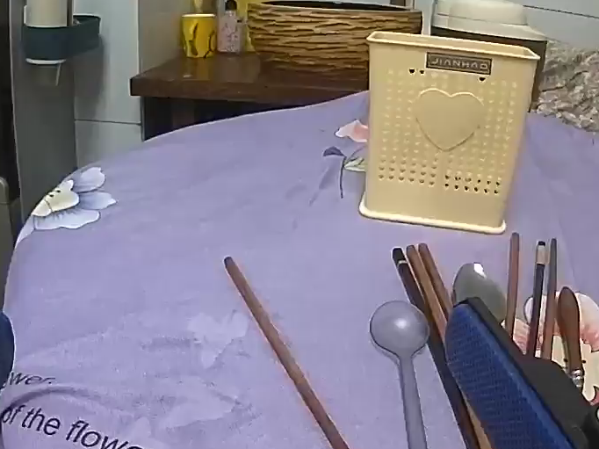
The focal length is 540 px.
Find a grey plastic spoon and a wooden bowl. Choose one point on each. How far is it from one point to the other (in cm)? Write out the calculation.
Grey plastic spoon: at (400, 329), depth ~ 29.1 cm
Wooden bowl: at (317, 36), depth ~ 99.4 cm
Difference in the image plane ~ 32.7 cm
Depth difference = 99.4 - 29.1 = 70.3 cm
Distance = sqrt(difference in the image plane**2 + depth difference**2) = sqrt(32.7**2 + 70.3**2) = 77.5 cm
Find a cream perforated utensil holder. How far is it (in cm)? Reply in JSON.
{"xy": [449, 104], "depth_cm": 40.1}
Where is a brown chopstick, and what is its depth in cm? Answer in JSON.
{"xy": [244, 290], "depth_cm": 34.9}
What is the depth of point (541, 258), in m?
0.368
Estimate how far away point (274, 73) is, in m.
1.098
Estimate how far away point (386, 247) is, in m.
0.404
